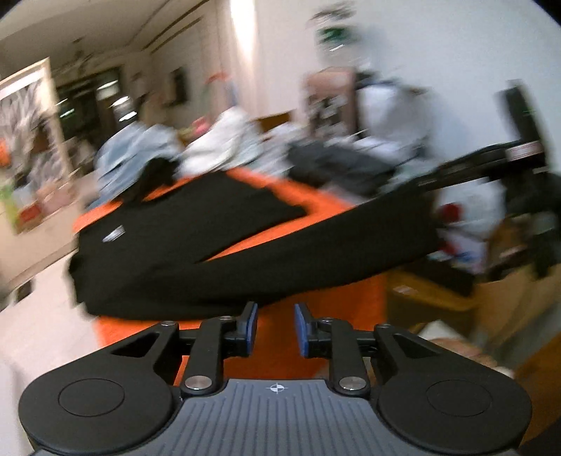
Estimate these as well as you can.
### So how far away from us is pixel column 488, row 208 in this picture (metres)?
About 0.853 m from the camera.

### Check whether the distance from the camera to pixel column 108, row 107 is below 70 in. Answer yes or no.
no

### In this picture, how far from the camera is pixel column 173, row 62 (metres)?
Approximately 3.569 m.

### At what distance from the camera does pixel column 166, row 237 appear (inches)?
Depth: 22.5 in.

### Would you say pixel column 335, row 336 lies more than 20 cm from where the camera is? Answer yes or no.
no

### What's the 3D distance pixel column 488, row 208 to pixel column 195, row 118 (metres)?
I'd say 4.242 m.

